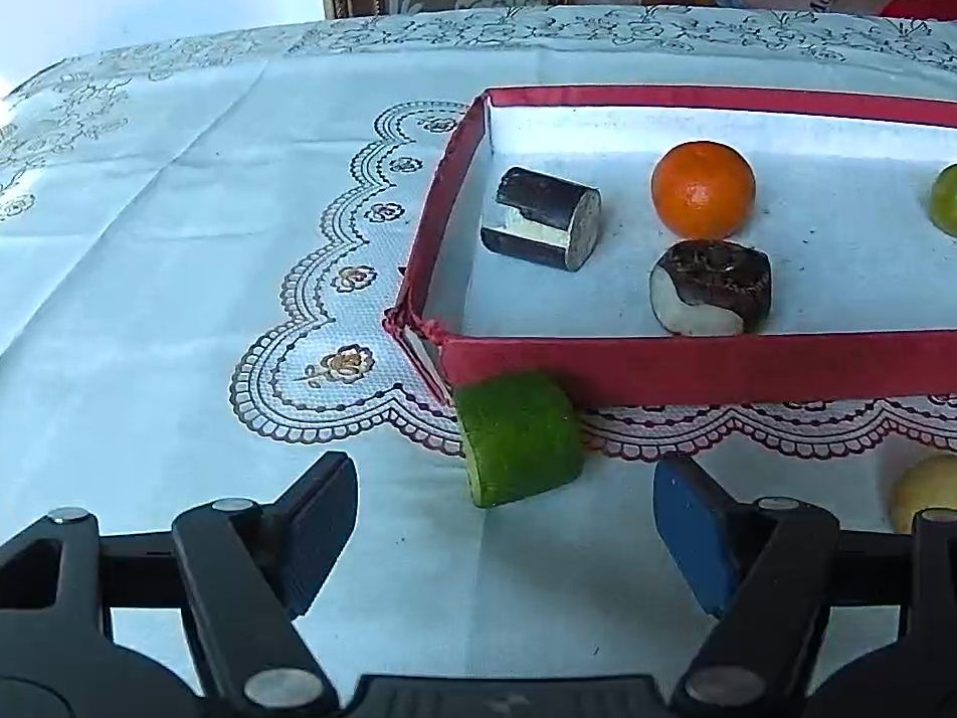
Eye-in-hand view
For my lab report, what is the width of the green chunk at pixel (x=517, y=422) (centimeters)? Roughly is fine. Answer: 3
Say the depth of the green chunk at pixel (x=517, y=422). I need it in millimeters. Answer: 187
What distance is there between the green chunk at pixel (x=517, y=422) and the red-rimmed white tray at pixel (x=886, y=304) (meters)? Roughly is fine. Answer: 0.16
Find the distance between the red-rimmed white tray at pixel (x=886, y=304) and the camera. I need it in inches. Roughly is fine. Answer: 10
